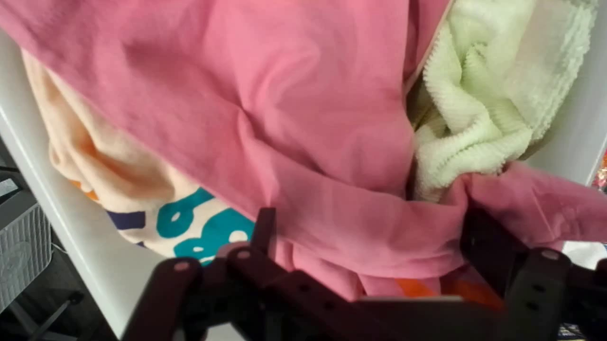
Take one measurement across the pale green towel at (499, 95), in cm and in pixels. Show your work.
True span ~ 5.6 cm
Opposite edges: (424, 65), (554, 118)
Apparent span = sqrt((554 - 424)**2 + (118 - 65)**2) = 140 px
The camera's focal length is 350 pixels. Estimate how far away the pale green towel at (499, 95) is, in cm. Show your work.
Depth = focal length * true span / apparent span = 350 * 5.6 / 140 = 14.0 cm
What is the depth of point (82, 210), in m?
0.210
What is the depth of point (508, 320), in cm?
7.7
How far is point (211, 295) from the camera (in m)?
0.109
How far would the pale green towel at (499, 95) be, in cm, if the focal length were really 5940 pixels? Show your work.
Depth = focal length * true span / apparent span = 5940 * 5.6 / 140 = 237.6 cm
